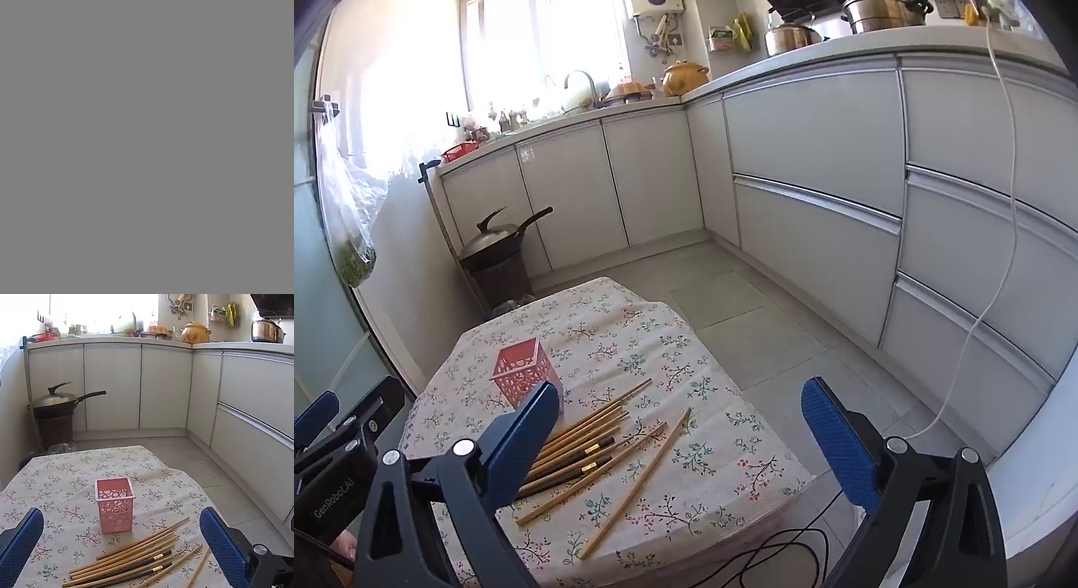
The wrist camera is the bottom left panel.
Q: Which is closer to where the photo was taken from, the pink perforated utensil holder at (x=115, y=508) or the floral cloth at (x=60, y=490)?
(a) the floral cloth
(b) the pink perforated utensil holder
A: (b)
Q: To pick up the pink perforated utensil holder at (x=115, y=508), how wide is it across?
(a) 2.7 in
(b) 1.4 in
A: (a)
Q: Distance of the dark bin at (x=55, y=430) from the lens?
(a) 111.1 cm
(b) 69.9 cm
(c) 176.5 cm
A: (a)
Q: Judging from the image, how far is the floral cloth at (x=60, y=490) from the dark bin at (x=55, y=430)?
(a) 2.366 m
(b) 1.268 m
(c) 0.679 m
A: (c)
